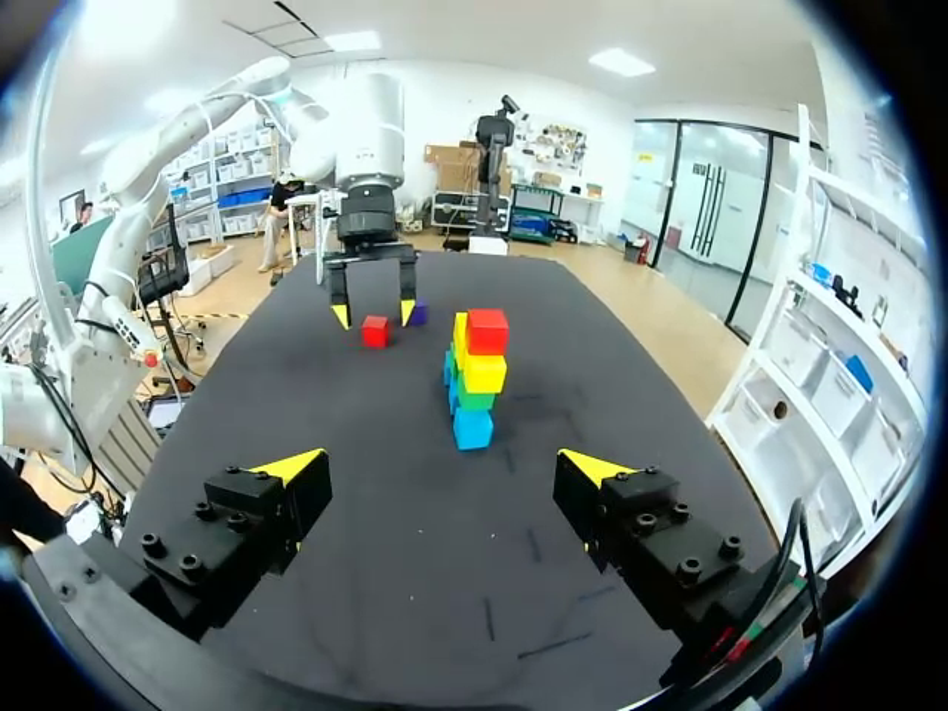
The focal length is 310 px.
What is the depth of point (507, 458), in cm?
28.3
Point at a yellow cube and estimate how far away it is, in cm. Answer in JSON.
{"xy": [485, 371], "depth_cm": 26.0}
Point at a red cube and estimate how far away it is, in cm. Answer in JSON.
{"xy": [489, 332], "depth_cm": 25.3}
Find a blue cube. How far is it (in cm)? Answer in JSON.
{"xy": [471, 422], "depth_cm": 27.9}
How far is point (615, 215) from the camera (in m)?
4.30
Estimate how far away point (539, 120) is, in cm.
353.0
